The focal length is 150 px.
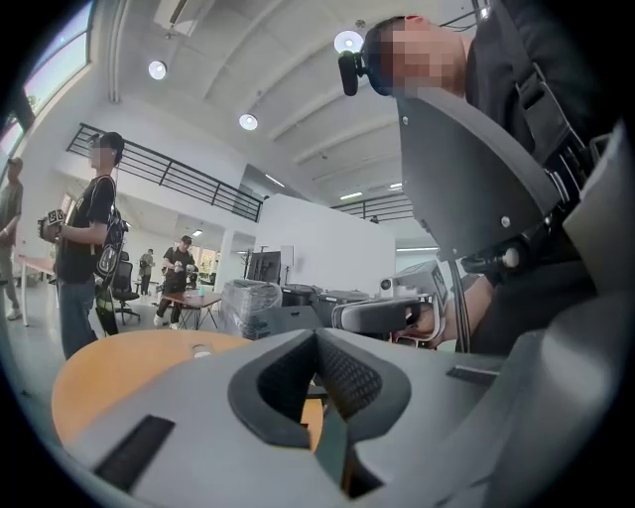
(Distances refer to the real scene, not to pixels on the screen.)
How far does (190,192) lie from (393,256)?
20.588ft

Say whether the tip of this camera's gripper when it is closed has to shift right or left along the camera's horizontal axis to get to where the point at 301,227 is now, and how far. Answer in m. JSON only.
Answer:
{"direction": "left", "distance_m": 0.470}

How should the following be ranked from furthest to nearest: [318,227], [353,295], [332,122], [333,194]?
[333,194], [332,122], [318,227], [353,295]

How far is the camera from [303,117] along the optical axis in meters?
4.85

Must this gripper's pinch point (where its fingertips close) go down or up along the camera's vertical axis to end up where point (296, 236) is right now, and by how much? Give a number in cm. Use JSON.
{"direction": "up", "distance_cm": 44.5}

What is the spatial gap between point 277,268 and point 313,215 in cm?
174.4

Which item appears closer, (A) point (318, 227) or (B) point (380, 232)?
(B) point (380, 232)

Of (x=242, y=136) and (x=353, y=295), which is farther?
(x=242, y=136)

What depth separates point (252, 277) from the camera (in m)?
4.19

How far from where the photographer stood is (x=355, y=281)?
9.817 feet

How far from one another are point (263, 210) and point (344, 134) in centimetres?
483.6

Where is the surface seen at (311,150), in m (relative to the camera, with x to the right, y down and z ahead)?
(-0.290, -4.916, 6.553)

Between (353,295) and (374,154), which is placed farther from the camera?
(374,154)

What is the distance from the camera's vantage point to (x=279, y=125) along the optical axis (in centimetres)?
524.3

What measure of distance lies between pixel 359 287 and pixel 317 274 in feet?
3.71

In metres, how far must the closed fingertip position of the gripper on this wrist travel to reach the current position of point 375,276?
2.93

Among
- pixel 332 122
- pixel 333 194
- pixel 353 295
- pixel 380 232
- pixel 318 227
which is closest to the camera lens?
pixel 353 295

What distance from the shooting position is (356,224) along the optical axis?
10.680ft

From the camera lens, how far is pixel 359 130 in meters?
5.11

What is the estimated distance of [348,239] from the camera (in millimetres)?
3304

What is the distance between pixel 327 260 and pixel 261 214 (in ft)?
12.71

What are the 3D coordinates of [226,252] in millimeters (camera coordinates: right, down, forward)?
(-3322, 98, 5008)

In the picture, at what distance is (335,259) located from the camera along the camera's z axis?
11.111ft

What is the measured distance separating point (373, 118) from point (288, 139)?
3.92m

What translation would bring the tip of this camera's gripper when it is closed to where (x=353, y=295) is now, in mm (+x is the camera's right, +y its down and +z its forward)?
(530, 612, 1988)

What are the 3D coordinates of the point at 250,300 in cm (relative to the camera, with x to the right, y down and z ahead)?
(-82.7, 62.8, 171.6)

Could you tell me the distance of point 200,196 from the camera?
431.0 centimetres
